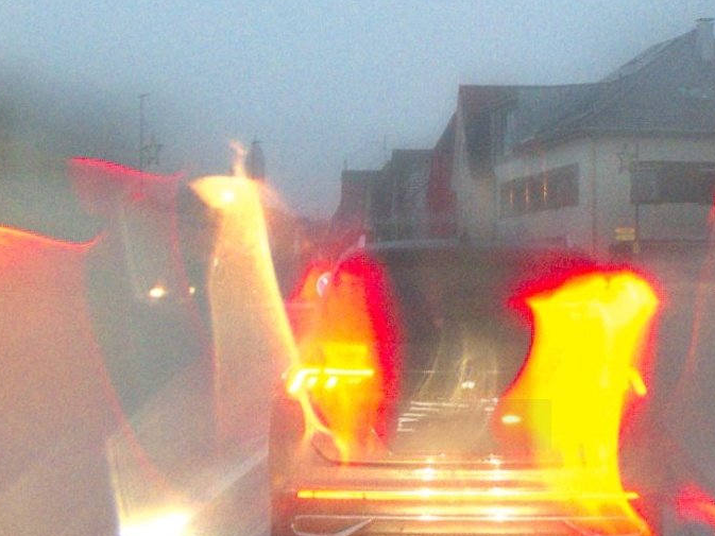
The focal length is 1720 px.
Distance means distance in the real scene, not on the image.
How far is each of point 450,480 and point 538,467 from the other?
0.37 m

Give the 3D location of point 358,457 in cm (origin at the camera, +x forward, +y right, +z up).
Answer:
(726, 0, -77)

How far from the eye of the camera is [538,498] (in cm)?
707

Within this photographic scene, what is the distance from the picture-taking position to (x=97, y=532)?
10082 mm

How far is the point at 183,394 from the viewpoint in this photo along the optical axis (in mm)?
19788

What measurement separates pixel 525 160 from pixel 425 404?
1064 mm

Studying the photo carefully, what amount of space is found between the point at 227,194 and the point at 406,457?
73.8 ft

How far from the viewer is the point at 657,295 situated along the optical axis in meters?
7.10

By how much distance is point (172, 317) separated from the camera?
1818 inches

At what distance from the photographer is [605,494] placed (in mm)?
7101

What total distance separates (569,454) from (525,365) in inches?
15.7

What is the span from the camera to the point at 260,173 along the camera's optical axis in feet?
96.5

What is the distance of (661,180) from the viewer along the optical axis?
73.2 m

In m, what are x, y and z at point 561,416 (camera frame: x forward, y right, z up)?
(7.18, 0.86, -0.60)

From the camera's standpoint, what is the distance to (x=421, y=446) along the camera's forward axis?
7.21m

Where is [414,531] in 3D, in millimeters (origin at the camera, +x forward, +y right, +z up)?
(7116, 240, -1044)

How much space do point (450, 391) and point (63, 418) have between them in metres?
9.88

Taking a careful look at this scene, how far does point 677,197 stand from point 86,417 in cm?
5853
